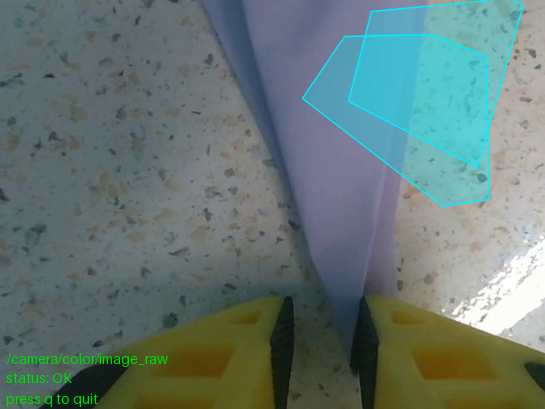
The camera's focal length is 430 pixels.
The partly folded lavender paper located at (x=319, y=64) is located 6 cm from the end effector's fingertips.
